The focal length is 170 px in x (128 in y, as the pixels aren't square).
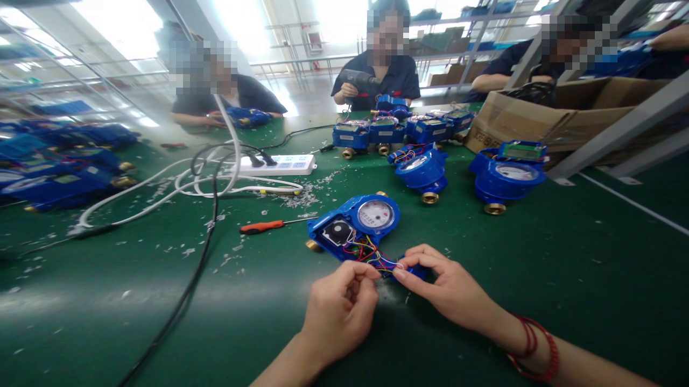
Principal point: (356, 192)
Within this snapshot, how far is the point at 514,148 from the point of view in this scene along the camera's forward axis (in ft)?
1.080

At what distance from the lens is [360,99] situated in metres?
1.024

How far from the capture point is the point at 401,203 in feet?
1.282

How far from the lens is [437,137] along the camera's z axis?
1.610 feet

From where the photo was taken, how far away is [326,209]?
387 millimetres

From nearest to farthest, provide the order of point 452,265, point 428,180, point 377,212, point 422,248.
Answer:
1. point 452,265
2. point 422,248
3. point 377,212
4. point 428,180

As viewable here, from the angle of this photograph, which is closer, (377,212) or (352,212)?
(352,212)

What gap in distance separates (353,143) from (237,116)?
2.170ft

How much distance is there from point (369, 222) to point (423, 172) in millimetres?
169

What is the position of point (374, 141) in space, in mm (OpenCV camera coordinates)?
(57, -211, 517)

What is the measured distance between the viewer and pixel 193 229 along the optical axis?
0.370 metres

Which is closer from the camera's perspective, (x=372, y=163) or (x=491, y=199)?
(x=491, y=199)

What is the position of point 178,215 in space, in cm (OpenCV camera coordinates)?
(-43.9, 7.5, 41.0)

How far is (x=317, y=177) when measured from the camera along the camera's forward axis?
0.482 m

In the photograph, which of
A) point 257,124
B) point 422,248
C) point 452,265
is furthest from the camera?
point 257,124

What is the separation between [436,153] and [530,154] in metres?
0.172

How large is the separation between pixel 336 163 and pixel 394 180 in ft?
0.673

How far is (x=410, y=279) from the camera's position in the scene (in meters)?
0.187

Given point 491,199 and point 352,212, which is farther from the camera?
point 491,199

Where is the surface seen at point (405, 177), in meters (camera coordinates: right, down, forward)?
(0.102, -0.041, 0.349)

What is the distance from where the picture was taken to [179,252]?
0.327 m

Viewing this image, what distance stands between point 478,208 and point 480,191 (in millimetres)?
51

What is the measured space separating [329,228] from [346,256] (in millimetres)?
59
